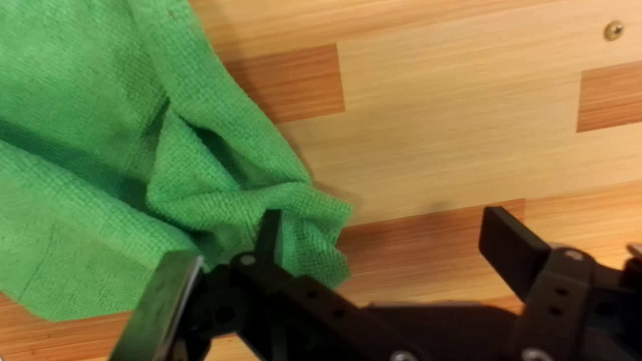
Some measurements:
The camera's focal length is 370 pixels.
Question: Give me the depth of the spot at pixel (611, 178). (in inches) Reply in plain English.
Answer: 7.1 in from the camera.

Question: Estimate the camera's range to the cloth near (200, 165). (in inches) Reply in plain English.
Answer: 6.1 in or so.

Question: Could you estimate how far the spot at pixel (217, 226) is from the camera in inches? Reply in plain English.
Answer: Somewhere near 6.4 in.

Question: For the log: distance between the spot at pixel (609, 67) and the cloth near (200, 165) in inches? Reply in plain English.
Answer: ~7.2 in

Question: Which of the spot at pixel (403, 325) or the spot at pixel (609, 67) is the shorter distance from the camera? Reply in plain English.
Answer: The spot at pixel (403, 325), it seems.

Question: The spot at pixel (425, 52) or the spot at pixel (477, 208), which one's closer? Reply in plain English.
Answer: The spot at pixel (425, 52) is closer to the camera.

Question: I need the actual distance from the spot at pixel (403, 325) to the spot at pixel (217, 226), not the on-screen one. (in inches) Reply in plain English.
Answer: Roughly 3.9 in in a straight line.

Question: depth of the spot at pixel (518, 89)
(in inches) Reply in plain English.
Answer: The camera is 6.5 in from the spot at pixel (518, 89).

